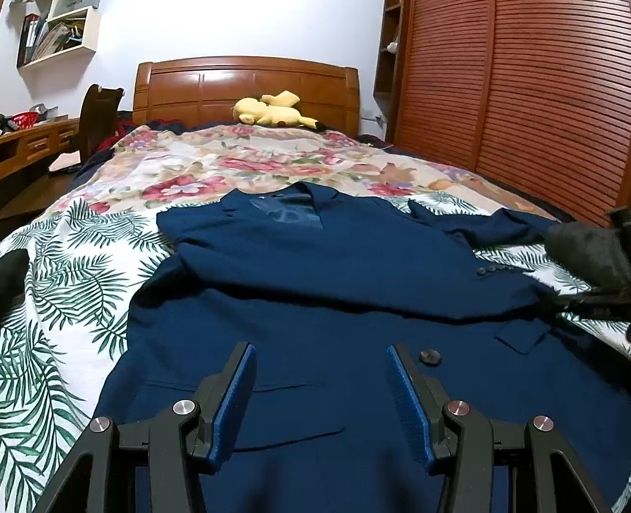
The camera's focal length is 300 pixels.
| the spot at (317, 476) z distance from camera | 13 centimeters. |
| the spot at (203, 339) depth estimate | 22 centimeters. |
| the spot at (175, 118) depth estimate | 149 centimeters. |
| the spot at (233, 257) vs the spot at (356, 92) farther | The spot at (356, 92). |
